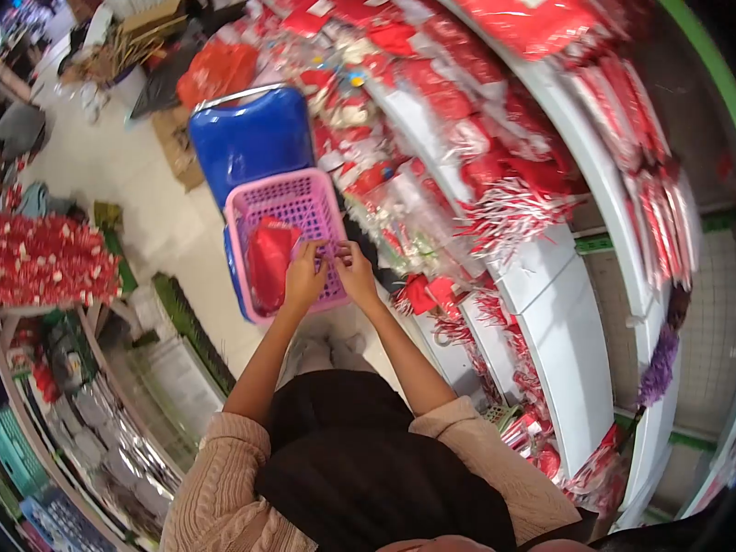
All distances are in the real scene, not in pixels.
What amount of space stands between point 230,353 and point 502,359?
1244 millimetres

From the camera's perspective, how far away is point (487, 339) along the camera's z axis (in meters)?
1.006

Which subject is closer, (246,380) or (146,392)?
(246,380)

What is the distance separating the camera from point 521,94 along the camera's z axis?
43.1 cm

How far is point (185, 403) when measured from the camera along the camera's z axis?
1.024 meters

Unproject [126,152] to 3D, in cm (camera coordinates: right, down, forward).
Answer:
(-139.1, -73.6, 107.6)

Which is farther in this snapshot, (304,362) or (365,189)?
(365,189)

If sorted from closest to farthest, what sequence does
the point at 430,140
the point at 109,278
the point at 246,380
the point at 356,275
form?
the point at 246,380 < the point at 356,275 < the point at 430,140 < the point at 109,278

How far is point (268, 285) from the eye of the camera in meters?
0.764

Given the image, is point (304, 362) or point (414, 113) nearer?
point (414, 113)

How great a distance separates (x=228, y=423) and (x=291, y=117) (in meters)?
0.716

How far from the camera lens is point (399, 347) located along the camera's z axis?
0.457 meters

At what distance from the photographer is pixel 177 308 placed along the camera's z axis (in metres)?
1.151

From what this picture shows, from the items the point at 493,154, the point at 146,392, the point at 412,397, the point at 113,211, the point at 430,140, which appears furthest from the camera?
the point at 113,211

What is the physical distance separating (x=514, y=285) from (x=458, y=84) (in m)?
0.511

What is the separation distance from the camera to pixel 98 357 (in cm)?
68.9

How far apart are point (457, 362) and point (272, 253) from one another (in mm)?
1060

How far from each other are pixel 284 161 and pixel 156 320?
1.035m

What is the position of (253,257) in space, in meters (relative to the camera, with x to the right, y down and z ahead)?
(-0.338, -0.056, 0.788)

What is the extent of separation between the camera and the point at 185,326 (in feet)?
3.780

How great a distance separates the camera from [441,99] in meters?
0.558

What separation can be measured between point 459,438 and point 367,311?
10.21 inches

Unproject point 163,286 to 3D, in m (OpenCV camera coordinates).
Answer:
(-1.004, 0.052, 1.133)
